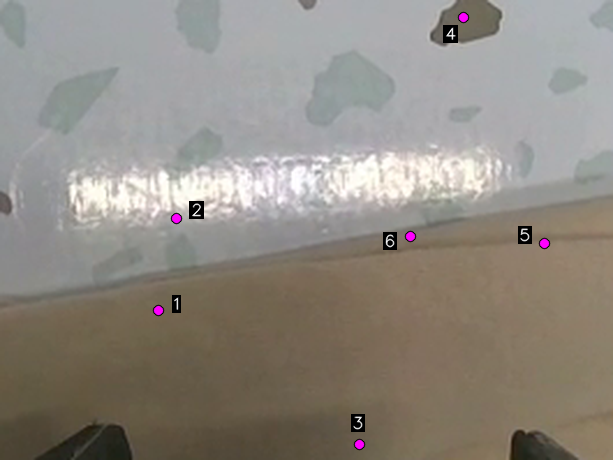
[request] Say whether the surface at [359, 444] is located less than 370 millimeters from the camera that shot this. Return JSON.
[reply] {"result": true}
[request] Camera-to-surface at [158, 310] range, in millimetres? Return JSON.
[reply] {"result_mm": 181}
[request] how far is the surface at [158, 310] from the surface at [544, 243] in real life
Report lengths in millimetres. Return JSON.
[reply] {"result_mm": 92}
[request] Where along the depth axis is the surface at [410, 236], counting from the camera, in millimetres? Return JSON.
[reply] {"result_mm": 205}
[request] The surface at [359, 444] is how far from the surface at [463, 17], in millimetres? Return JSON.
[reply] {"result_mm": 103}
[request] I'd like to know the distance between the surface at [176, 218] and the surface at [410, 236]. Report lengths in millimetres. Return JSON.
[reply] {"result_mm": 52}
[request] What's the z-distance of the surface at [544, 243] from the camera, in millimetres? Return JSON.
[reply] {"result_mm": 211}
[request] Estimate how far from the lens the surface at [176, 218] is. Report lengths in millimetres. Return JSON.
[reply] {"result_mm": 194}
